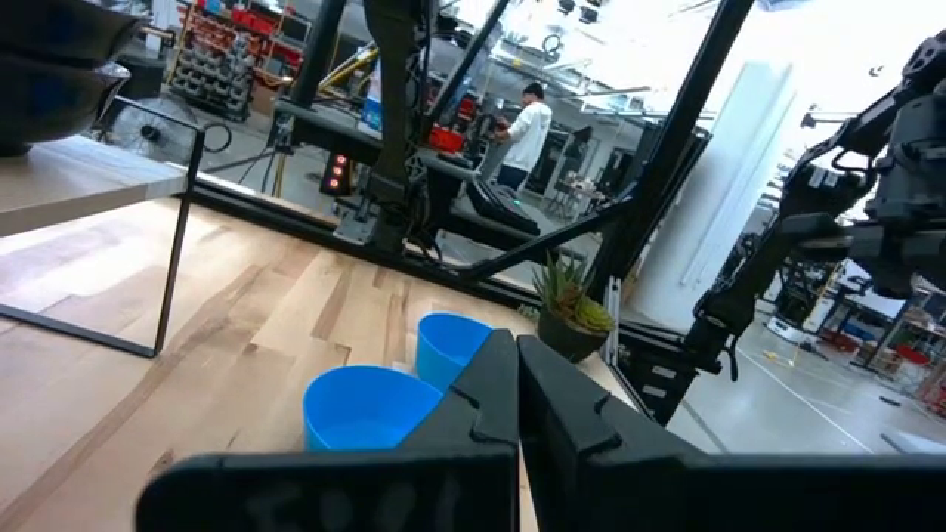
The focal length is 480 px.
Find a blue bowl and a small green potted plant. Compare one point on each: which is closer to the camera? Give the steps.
Blue bowl: at (365, 401), depth ≈ 41.3 cm
Small green potted plant: at (577, 322), depth ≈ 84.1 cm
Depths: 41.3 < 84.1
Answer: blue bowl
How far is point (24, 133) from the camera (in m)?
0.25
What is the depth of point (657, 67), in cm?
501.5
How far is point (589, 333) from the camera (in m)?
0.82
